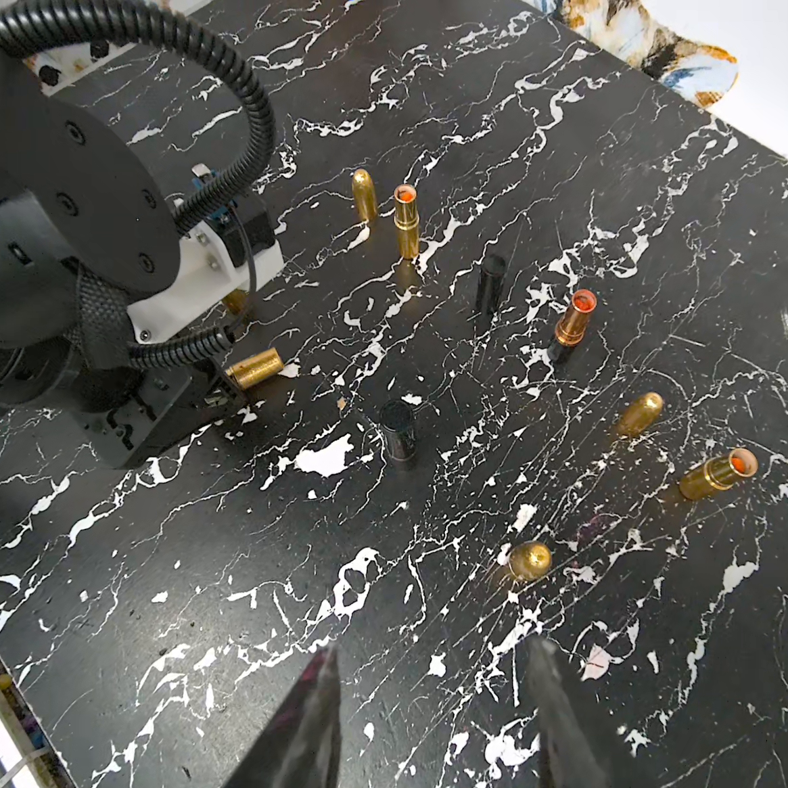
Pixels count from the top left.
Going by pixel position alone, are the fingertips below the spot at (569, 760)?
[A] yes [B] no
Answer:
[B] no
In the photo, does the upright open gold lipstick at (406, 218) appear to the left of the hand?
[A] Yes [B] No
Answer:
[A] Yes
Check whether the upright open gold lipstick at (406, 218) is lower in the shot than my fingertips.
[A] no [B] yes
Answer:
[A] no
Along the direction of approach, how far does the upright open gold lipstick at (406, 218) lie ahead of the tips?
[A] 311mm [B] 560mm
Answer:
[A] 311mm
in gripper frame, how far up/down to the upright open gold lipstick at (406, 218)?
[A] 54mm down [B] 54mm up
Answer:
[B] 54mm up
